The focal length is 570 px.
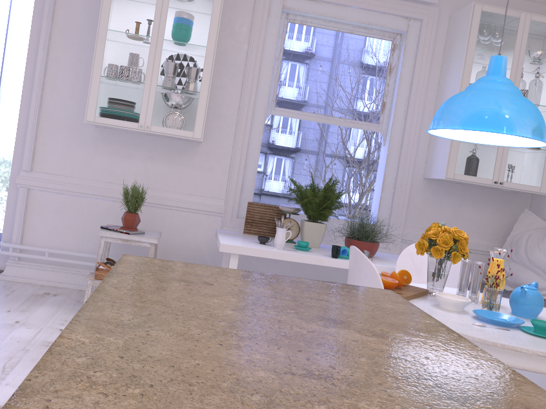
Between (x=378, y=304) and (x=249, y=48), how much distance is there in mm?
3480

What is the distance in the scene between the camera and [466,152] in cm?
427

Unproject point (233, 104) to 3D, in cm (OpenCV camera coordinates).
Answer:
(-30, -78, 440)

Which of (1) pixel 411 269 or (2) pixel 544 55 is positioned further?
(2) pixel 544 55

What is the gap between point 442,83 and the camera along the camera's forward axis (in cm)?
454

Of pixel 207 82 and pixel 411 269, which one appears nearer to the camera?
pixel 411 269

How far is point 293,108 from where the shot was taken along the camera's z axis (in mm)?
4620

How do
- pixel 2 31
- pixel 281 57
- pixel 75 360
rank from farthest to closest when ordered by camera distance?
pixel 2 31
pixel 281 57
pixel 75 360

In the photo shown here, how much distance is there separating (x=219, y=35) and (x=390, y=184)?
179 cm

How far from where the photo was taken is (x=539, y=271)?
4285mm

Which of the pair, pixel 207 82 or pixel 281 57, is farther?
pixel 281 57

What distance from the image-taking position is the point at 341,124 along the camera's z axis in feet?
15.3

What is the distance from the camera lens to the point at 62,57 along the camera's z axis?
13.8 feet

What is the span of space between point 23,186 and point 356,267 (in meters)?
2.97

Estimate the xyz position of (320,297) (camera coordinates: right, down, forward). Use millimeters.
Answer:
(98, 192, 1194)

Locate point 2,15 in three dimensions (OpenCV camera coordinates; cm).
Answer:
(-242, -169, 500)

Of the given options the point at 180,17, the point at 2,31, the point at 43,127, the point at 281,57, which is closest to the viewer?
the point at 180,17

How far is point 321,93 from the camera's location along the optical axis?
4639 mm

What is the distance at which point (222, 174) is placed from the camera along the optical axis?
4.43 meters

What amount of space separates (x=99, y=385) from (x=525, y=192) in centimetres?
446

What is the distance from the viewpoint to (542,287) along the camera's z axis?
13.9ft

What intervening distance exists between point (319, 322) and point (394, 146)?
3.83m

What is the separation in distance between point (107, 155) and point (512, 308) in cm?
301
